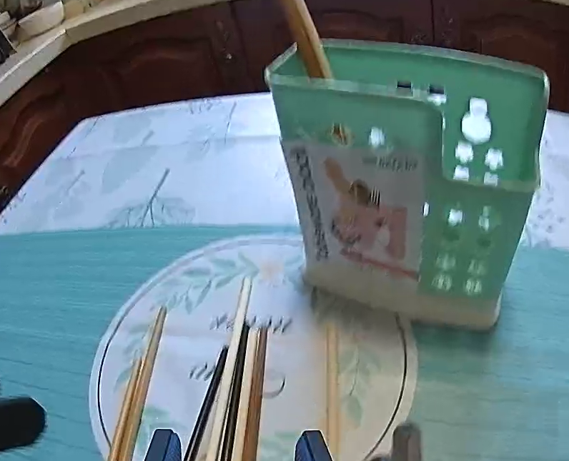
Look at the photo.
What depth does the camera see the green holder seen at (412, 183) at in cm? 20.2
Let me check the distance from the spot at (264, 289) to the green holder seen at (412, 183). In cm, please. 13.4
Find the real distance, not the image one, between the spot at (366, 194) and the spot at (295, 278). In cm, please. 10.1
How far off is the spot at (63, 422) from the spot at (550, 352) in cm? 30.6
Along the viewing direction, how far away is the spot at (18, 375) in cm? 26.6
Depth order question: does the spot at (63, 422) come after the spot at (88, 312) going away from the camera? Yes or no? no
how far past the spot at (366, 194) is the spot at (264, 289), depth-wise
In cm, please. 7.9
